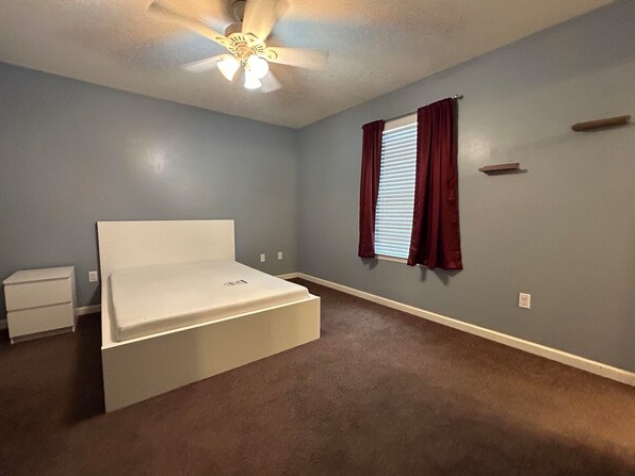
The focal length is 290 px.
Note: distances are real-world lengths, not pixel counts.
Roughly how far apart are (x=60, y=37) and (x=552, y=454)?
3979 mm

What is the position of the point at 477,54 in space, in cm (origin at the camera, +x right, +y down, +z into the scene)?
(132, -150, 236)

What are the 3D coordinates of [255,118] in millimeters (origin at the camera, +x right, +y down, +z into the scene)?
(-848, -1635, 3981)

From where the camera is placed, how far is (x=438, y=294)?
279cm

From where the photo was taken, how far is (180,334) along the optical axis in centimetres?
174

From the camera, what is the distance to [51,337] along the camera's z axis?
2.48 metres

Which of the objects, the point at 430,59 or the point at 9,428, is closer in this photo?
the point at 9,428

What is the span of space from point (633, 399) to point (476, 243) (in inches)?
51.4

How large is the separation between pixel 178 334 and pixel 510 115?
2837mm

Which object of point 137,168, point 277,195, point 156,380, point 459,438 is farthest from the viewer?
point 277,195

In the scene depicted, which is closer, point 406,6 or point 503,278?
point 406,6

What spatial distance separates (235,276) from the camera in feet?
8.97

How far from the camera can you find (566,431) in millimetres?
1441

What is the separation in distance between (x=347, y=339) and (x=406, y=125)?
7.18 feet

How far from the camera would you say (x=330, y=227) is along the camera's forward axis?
4.00 metres

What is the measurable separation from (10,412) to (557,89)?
12.8 feet

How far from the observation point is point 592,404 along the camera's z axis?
1641 mm

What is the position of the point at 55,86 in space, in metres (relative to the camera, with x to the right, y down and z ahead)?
(-2.47, -1.43, 2.77)

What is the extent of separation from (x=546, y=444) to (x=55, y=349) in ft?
10.6

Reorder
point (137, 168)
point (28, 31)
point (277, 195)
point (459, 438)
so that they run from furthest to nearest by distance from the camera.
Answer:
1. point (277, 195)
2. point (137, 168)
3. point (28, 31)
4. point (459, 438)

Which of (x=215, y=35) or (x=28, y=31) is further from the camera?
(x=28, y=31)

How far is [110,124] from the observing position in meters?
3.05

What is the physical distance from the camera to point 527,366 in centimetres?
202
